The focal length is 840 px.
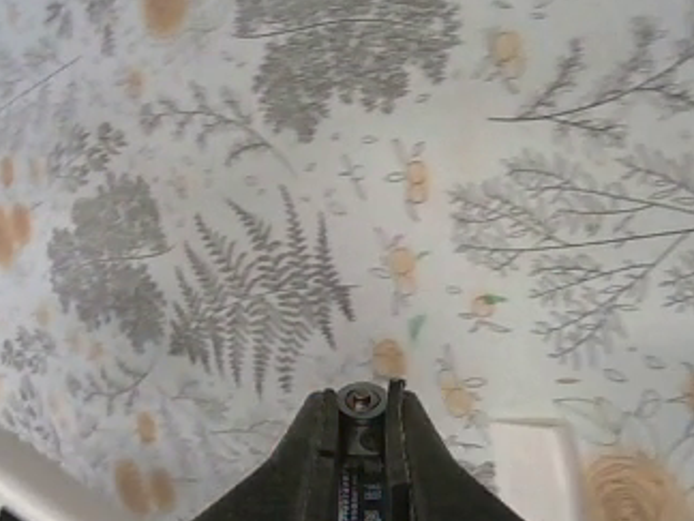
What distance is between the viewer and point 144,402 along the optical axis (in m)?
0.510

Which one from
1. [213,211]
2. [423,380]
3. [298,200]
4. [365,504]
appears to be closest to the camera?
[365,504]

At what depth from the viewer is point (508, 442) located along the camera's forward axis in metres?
0.309

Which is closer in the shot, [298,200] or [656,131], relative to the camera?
[656,131]

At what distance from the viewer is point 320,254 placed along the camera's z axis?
37.5 centimetres

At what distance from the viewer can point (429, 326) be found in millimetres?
334

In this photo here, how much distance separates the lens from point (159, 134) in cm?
45.4

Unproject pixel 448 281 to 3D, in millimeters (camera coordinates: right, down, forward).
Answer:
(39, 8, 324)

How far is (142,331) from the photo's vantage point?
1.637ft

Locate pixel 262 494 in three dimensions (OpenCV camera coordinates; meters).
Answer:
(-0.010, 0.027, 0.096)

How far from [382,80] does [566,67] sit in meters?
0.083

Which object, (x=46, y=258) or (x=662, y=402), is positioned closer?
(x=662, y=402)

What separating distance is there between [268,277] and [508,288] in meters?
0.139

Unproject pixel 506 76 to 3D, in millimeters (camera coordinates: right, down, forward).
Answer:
(55, -63, 293)

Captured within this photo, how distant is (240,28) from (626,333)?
225 mm

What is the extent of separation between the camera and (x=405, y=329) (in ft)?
1.127

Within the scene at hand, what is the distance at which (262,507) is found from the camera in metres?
0.092

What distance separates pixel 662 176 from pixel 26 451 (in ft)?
0.668

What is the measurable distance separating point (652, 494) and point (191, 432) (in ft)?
0.914

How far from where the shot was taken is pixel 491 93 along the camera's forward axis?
0.978ft

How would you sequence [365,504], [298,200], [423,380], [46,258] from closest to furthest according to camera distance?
[365,504] < [423,380] < [298,200] < [46,258]

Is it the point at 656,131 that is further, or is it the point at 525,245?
the point at 525,245

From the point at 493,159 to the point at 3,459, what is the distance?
186 millimetres
